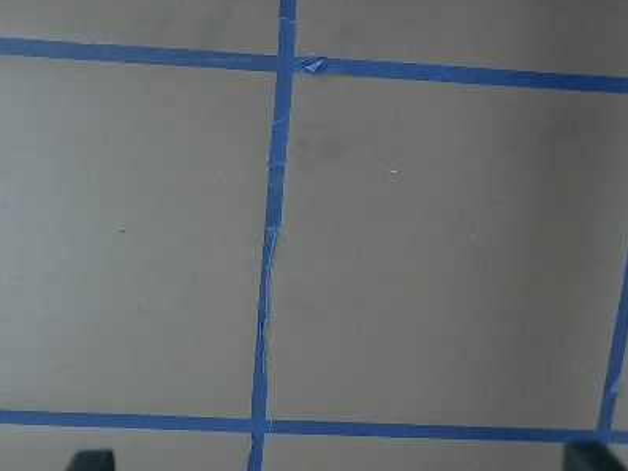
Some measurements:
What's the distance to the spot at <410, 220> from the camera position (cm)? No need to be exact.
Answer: 47 centimeters
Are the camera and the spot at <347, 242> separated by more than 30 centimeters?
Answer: yes
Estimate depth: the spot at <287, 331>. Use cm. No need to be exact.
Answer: 48 centimeters
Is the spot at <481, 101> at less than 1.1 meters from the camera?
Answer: yes
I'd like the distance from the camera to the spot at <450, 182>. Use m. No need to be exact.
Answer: 0.46 meters
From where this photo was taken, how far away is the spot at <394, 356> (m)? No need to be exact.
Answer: 0.49 meters
